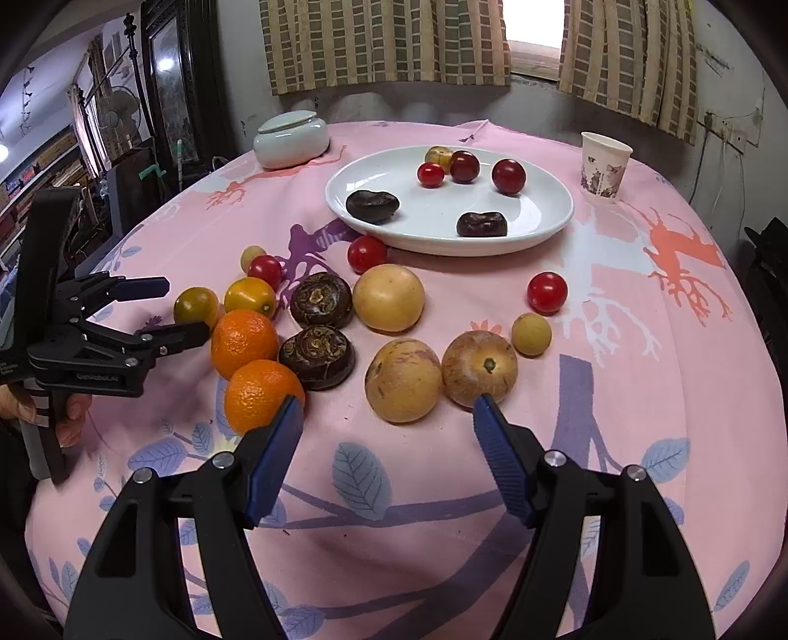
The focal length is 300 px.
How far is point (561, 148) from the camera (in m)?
0.413
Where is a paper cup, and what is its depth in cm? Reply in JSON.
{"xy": [606, 156], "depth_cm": 25.2}
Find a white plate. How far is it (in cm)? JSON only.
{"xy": [422, 225], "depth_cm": 27.0}
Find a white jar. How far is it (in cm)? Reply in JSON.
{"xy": [291, 139], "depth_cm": 41.0}
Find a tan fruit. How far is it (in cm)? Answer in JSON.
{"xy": [403, 376], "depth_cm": 13.4}
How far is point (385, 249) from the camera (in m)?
0.230
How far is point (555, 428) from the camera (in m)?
0.139
